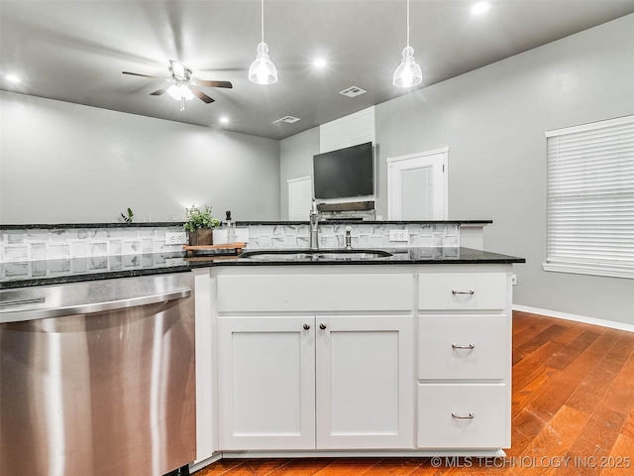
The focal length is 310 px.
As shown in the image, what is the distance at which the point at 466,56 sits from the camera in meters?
3.49

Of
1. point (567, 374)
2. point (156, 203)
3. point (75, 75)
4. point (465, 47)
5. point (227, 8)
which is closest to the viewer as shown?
point (567, 374)

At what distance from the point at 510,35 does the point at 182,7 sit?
3.11 meters

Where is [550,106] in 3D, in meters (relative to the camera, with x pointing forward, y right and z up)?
(3.20, 2.38, 1.34)

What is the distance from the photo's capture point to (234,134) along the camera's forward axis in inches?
253

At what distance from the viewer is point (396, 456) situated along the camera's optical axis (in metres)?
1.28

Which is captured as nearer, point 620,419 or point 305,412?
point 305,412

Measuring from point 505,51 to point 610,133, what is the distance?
4.41 feet

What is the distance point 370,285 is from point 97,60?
4209 millimetres

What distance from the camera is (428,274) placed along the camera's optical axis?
121 cm

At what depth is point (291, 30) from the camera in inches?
121

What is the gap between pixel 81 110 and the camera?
190 inches

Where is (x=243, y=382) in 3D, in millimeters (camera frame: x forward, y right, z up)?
(1237, -291, -569)

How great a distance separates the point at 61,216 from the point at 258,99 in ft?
11.3

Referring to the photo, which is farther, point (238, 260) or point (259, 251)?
point (259, 251)

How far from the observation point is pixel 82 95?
14.8 feet

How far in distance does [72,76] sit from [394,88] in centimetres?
419

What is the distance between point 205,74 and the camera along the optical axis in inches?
156

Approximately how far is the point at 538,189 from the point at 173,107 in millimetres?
5228

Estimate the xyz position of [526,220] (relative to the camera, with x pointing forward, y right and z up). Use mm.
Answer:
(3379, 2259, 187)

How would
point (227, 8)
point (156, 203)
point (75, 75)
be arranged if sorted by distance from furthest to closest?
point (156, 203), point (75, 75), point (227, 8)

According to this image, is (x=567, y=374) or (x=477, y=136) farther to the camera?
(x=477, y=136)

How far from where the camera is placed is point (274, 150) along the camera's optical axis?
7008 millimetres
